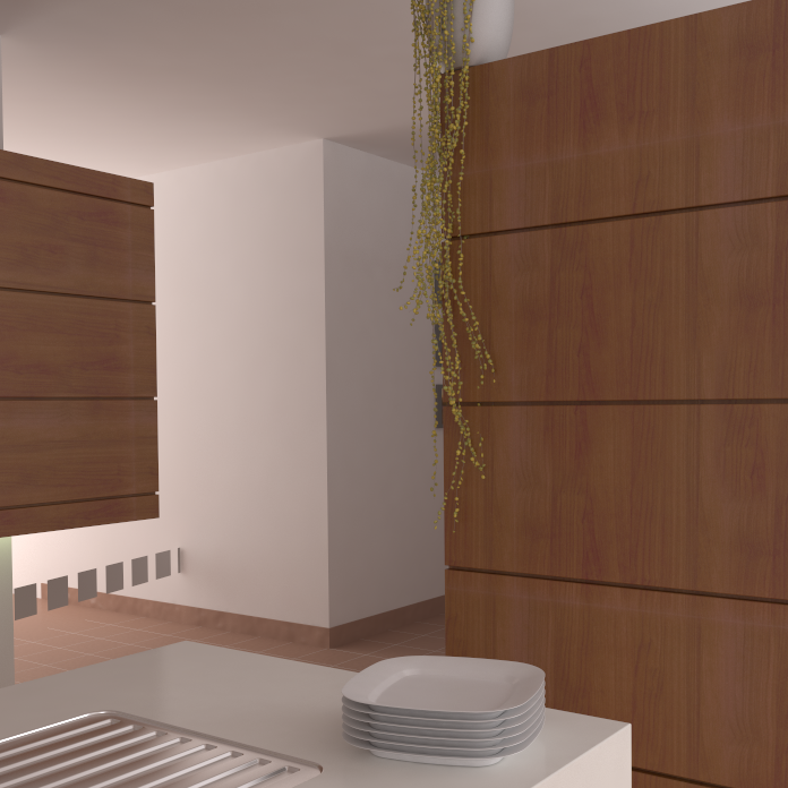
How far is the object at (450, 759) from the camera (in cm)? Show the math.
Endpoints: (344, 737), (530, 742)
True size ≈ 22.3 cm
Size in pixels = √((530 − 344)² + (742 − 737)²) = 186 px
Focal length ≈ 1000 px
Distance = focal length × true size / size in pixels = 1000 × 22.3 / 186 = 119.9 cm
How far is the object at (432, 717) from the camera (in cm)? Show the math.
Endpoints: (344, 716), (543, 707)
True size ≈ 23.8 cm
Size in pixels = √((543 − 344)² + (716 − 707)²) = 199 px
Distance = focal length × true size / size in pixels = 1000 × 23.8 / 199 = 119.6 cm
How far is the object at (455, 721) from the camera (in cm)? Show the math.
Endpoints: (346, 721), (544, 712)
True size ≈ 23.6 cm
Size in pixels = √((544 − 346)² + (721 − 712)²) = 198 px
Distance = focal length × true size / size in pixels = 1000 × 23.6 / 198 = 119.2 cm
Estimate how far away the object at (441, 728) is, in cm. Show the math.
Endpoints: (342, 726), (541, 725)
True size ≈ 23.8 cm
Size in pixels = √((541 − 342)² + (726 − 725)²) = 199 px
Distance = focal length × true size / size in pixels = 1000 × 23.8 / 199 = 119.6 cm
